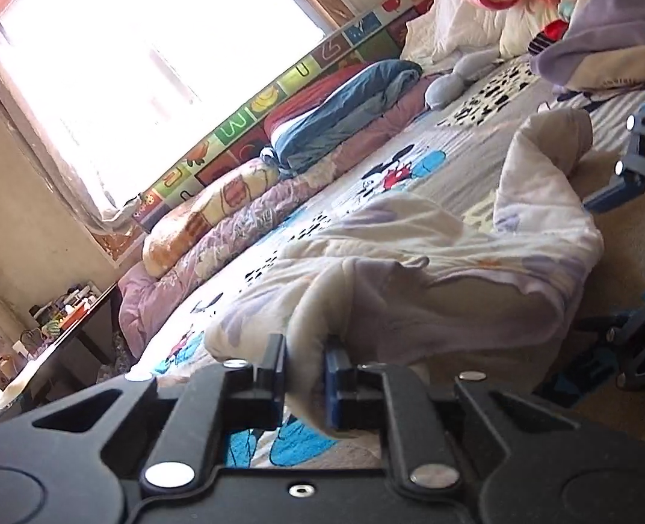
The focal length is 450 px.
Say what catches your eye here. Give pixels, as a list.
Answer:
- purple hem [428,267]
- dark desk [59,352]

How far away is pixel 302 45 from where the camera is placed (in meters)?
1.841

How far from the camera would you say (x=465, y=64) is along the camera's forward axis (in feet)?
3.618

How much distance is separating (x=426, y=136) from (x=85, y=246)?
1.681m

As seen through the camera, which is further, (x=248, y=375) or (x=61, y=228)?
(x=61, y=228)

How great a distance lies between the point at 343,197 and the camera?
1064 millimetres

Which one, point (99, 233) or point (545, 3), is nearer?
point (545, 3)

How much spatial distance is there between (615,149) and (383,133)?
1004mm

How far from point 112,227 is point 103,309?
449 millimetres

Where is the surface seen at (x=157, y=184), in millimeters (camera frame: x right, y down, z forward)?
(-705, -326, 1805)

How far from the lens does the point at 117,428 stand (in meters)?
0.070

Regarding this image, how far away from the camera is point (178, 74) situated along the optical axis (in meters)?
1.823

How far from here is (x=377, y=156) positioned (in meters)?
1.227

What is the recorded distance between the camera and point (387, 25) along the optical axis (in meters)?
1.693

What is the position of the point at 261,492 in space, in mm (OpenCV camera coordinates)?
(-9, 34, 58)

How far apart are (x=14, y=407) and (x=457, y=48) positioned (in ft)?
6.122

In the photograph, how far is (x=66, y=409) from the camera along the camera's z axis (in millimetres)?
74

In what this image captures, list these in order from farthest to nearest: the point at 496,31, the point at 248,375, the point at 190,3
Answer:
the point at 190,3 → the point at 496,31 → the point at 248,375
